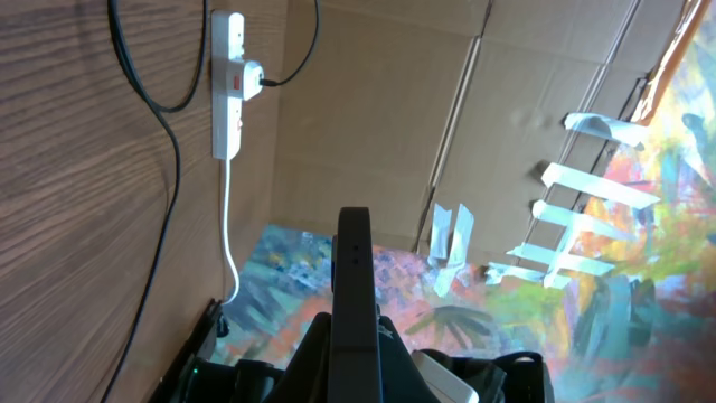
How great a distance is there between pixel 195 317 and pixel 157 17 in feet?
1.506

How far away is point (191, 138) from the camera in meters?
0.474

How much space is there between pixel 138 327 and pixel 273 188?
619 millimetres

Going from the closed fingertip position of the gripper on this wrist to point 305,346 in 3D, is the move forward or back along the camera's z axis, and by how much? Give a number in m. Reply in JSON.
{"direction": "back", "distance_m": 0.022}

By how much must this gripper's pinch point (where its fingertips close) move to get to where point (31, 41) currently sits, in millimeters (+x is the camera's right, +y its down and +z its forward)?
(-208, -136, 135)

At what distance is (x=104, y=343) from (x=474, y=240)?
0.923m

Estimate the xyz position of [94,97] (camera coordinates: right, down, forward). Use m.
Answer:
(-0.214, -0.085, 0.292)

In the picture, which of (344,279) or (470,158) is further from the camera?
(470,158)

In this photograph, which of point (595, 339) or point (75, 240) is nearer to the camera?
point (75, 240)

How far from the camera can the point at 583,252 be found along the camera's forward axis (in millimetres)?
1072

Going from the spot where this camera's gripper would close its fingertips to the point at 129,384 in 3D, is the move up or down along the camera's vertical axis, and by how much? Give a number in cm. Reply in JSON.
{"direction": "down", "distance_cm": 18.5}

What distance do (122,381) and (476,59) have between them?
890mm

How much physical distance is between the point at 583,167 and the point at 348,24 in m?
0.703

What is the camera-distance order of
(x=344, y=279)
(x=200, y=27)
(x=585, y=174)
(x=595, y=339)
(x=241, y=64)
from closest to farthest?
(x=344, y=279) < (x=200, y=27) < (x=241, y=64) < (x=585, y=174) < (x=595, y=339)

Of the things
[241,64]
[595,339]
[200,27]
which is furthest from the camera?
[595,339]

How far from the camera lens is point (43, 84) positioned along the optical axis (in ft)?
0.801

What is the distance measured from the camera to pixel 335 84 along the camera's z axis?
2.934 ft

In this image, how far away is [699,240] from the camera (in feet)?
3.426

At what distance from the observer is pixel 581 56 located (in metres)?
0.841

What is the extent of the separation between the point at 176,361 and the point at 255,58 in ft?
1.732

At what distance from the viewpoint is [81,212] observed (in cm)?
30.0

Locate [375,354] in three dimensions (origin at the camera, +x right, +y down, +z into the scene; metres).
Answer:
(0.003, 0.029, 0.070)

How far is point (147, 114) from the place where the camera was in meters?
0.367

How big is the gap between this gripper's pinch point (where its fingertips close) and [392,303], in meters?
1.137

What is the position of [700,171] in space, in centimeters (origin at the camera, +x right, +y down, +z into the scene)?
(90.6, -8.0, 95.2)

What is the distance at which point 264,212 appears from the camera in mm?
969

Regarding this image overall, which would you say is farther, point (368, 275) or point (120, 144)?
point (120, 144)
